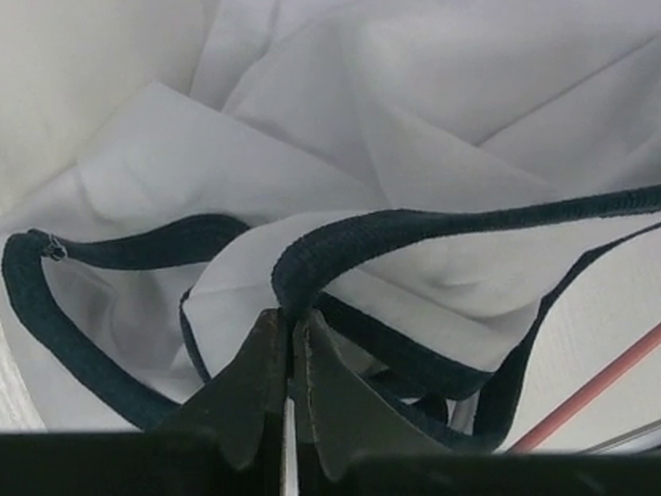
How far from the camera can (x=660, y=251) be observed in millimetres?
280

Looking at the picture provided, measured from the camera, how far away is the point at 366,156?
179 millimetres

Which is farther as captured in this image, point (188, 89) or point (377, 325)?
point (188, 89)

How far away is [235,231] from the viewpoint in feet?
0.64

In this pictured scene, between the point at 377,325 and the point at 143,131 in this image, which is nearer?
the point at 377,325

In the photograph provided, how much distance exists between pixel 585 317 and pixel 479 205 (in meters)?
0.13

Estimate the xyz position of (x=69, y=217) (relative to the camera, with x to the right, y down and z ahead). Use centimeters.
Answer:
(-9.5, -1.1, 22.0)

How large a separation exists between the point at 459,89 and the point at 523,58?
2.0 centimetres

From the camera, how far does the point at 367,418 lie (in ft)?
0.28

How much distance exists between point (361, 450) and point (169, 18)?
20.6 cm

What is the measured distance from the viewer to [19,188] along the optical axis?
23.4 cm

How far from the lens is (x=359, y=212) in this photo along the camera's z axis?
0.18 m

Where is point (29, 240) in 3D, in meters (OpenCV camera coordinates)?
(-0.098, -0.002, 0.195)

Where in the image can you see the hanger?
(655,336)

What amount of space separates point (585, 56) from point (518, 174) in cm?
4.3

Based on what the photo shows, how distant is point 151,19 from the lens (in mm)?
232

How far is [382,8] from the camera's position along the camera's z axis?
0.18 meters

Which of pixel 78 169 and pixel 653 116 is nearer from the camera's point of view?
pixel 653 116
